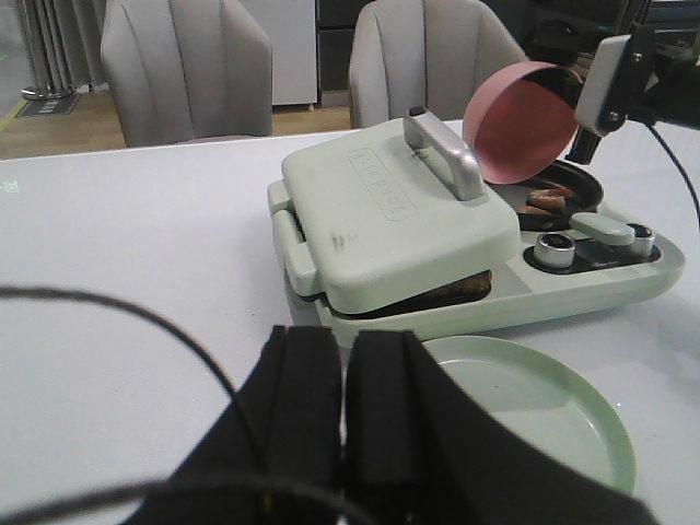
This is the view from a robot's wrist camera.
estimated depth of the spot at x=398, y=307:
17 in
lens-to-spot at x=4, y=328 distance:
19 in
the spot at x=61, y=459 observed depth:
15 in
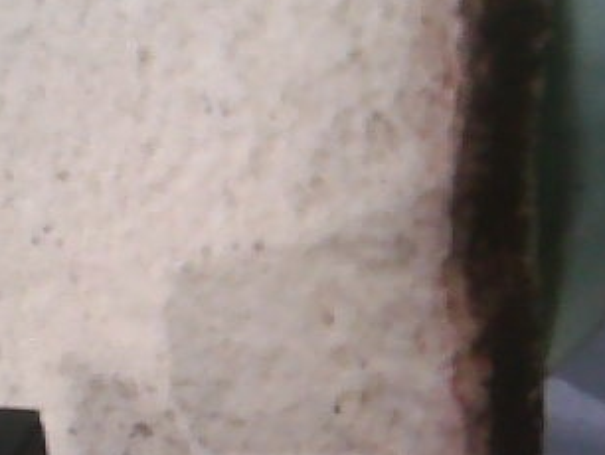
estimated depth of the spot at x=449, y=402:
4 in
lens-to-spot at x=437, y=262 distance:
4 in
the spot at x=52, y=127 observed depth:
5 in
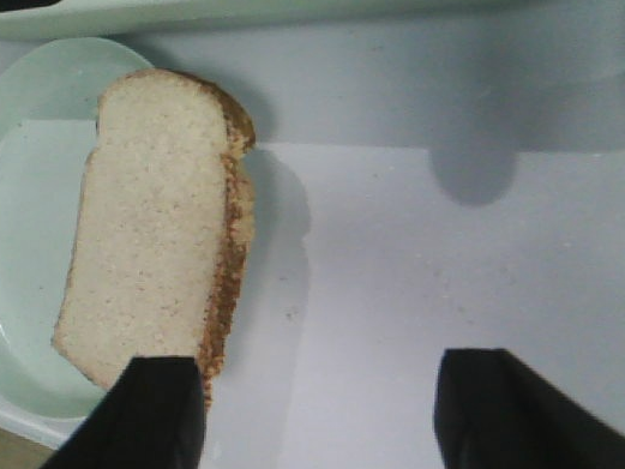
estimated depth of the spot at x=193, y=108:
9 in
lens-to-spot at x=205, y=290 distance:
9 in
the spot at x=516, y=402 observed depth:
4 in
